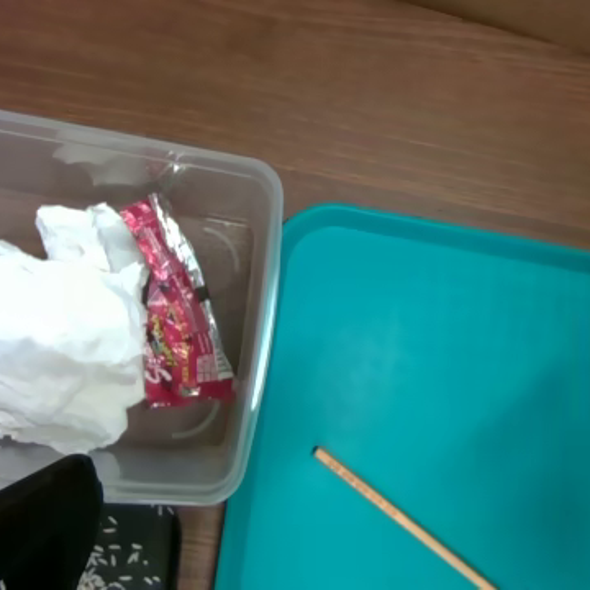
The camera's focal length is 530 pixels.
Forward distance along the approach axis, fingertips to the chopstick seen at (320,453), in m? 0.216 metres.
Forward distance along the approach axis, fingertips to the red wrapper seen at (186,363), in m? 0.224 metres.
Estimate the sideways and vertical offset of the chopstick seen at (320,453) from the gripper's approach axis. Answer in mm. 25 millimetres left / 190 millimetres down.
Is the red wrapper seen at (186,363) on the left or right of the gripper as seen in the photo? Left.
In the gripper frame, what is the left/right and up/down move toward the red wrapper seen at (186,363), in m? 0.112 metres left / 0.121 metres down.
